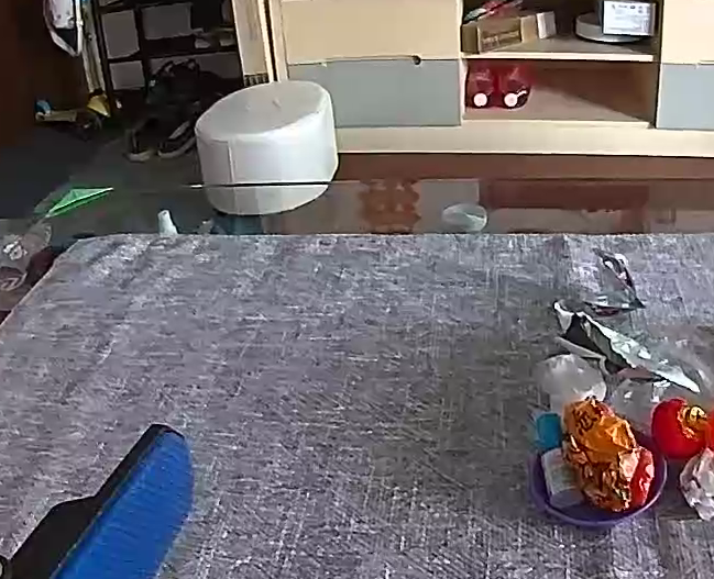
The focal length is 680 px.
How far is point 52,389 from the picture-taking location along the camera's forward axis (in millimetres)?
498

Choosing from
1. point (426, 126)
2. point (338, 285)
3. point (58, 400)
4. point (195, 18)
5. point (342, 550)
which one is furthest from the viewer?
point (195, 18)

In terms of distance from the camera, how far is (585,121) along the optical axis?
5.386ft

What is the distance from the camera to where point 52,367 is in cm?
52.1

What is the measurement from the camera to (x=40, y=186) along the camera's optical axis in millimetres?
1928

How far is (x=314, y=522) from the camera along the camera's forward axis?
375 millimetres

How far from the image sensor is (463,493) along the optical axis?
37.9cm

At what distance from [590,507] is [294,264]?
0.36m

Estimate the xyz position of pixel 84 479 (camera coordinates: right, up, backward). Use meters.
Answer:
(-0.186, -0.127, -0.417)

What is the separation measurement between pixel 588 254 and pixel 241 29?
4.383 feet

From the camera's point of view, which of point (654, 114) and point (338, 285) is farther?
point (654, 114)

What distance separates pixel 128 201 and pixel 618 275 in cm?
56.5

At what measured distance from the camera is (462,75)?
5.503 ft

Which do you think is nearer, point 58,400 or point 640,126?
point 58,400

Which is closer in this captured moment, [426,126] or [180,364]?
[180,364]

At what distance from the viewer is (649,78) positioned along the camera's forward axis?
1.58 meters

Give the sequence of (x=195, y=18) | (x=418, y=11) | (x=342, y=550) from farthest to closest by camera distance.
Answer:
1. (x=195, y=18)
2. (x=418, y=11)
3. (x=342, y=550)

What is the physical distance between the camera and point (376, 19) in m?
1.61

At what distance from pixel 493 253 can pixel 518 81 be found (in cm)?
129.5

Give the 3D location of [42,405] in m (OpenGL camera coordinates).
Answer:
(-0.246, -0.092, -0.482)

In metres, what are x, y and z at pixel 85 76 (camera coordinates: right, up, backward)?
(-0.978, 0.717, -2.168)

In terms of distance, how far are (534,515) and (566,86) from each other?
1.66 metres

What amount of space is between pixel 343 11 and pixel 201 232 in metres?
1.12
